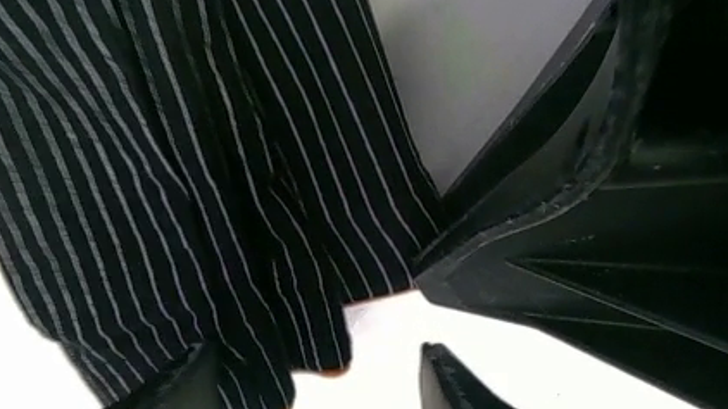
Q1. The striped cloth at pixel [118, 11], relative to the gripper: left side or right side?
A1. left

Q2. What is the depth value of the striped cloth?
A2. roughly 12.2 cm

